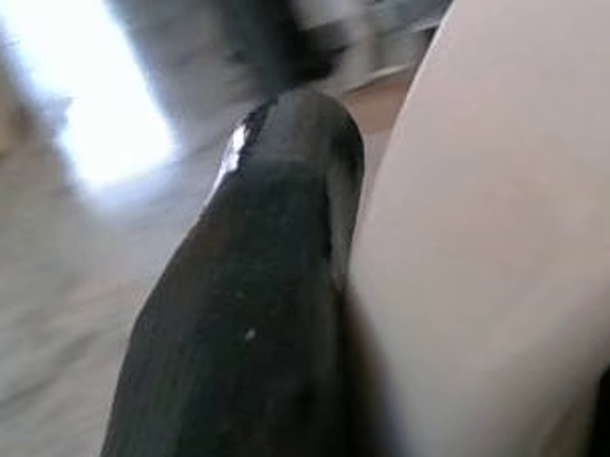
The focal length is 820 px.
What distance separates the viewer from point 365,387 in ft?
0.214

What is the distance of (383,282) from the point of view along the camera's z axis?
6.3cm

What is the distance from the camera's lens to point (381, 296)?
0.208 ft

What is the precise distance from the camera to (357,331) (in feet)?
0.214

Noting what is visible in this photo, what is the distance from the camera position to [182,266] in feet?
0.226

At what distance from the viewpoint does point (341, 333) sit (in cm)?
6.6
